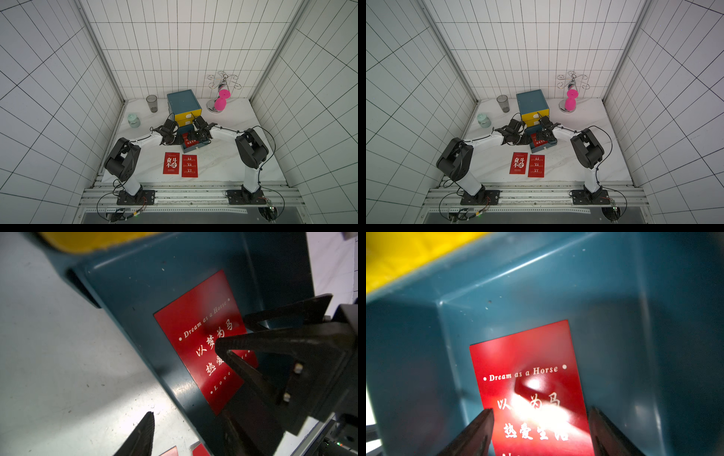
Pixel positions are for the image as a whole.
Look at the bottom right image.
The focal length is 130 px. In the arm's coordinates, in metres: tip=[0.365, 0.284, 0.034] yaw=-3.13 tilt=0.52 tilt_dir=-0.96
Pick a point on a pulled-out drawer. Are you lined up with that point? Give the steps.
Pulled-out drawer: at (607, 348)
Where the gripper would land: (546, 405)
Error right in the image ≈ 0.047 m
Error up in the image ≈ 0.048 m
Image right, in the arm's axes = (cos(yaw), sin(yaw)) = (cos(-3.13), sin(-3.13)) = (-1.000, -0.012)
Image up, in the arm's axes = (-sin(yaw), cos(yaw)) = (0.012, -1.000)
Move = error right · image right + error up · image up = 0.047 · (-1.000, -0.012) + 0.048 · (0.012, -1.000) = (-0.046, -0.049) m
Goal = tip + move = (0.365, 0.284) + (-0.046, -0.049) = (0.319, 0.235) m
Length of the move = √((-0.046)² + (-0.049)²) = 0.067 m
Lined up (within 0.02 m)? 0.067 ≥ 0.02, so no
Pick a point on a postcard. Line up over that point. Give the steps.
Postcard: at (524, 358)
Where the gripper would land: (546, 405)
Error right in the image ≈ -0.020 m
Error up in the image ≈ 0.038 m
Image right, in the arm's axes = (cos(yaw), sin(yaw)) = (cos(-3.13), sin(-3.13)) = (-1.000, -0.012)
Image up, in the arm's axes = (-sin(yaw), cos(yaw)) = (0.012, -1.000)
Move = error right · image right + error up · image up = -0.020 · (-1.000, -0.012) + 0.038 · (0.012, -1.000) = (0.020, -0.038) m
Goal = tip + move = (0.365, 0.284) + (0.020, -0.038) = (0.385, 0.246) m
Length of the move = √(0.020² + (-0.038)²) = 0.043 m
Lined up already (within 0.02 m)? 0.043 ≥ 0.02, so no
